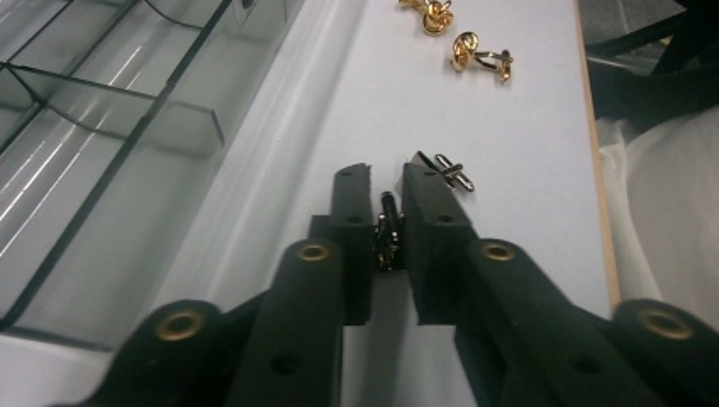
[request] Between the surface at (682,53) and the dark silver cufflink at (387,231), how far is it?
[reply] ~0.422 m.
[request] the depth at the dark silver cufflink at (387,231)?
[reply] ~0.099 m.
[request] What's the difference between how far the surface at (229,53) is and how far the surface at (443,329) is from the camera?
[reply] ~0.044 m.
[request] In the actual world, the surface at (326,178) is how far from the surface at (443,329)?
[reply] ~0.059 m.
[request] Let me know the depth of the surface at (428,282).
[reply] ~0.079 m.
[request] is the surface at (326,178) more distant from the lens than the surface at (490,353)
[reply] Yes.
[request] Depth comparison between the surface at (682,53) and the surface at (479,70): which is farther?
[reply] The surface at (682,53).
